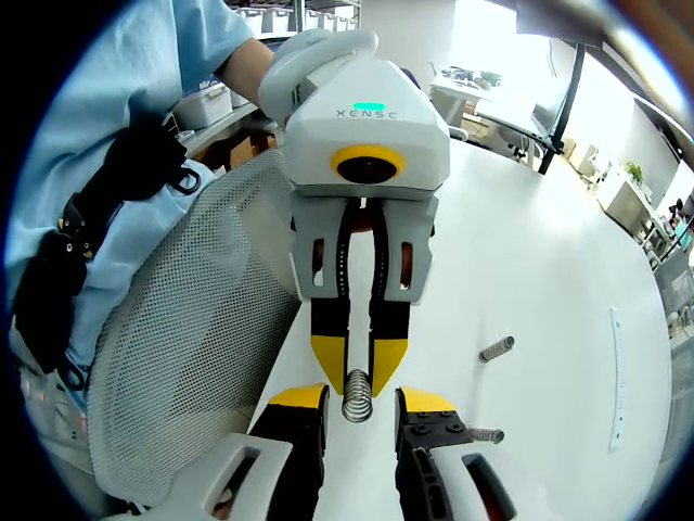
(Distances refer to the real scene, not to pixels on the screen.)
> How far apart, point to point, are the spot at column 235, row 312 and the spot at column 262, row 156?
18.5 cm
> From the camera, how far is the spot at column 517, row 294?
27.7 cm
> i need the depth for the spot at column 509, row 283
28.8 cm
